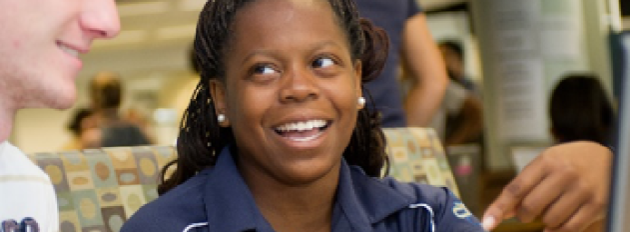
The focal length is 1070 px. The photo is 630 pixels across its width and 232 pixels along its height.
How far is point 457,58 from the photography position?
5334 mm

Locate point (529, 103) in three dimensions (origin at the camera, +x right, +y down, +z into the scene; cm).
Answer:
(104, -6, 533)

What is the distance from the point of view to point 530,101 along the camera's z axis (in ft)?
17.5

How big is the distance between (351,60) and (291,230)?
27cm

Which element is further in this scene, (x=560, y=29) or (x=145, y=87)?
(x=145, y=87)

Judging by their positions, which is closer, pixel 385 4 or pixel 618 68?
pixel 618 68

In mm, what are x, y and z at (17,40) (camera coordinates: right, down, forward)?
(-276, -70, 977)

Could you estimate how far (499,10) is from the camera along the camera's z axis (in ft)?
18.0

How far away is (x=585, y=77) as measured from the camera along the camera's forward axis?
3.72 meters

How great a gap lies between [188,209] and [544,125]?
13.6ft

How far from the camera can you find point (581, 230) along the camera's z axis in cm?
105

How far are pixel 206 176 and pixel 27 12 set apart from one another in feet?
1.98

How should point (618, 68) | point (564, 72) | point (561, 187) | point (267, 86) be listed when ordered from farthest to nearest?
point (564, 72), point (267, 86), point (561, 187), point (618, 68)

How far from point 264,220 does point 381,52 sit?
0.41 m

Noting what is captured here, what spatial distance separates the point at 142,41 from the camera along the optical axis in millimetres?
16705

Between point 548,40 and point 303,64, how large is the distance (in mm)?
3995

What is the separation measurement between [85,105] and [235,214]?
15.8 meters

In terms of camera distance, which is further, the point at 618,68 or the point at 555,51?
the point at 555,51

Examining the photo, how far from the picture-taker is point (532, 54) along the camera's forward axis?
5.32 meters

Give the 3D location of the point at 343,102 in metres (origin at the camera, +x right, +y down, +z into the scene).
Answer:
(0.04, -0.02, 1.52)

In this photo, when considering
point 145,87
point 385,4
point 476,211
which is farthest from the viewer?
point 145,87

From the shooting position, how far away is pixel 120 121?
4899mm

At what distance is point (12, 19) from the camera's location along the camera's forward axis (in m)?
0.97
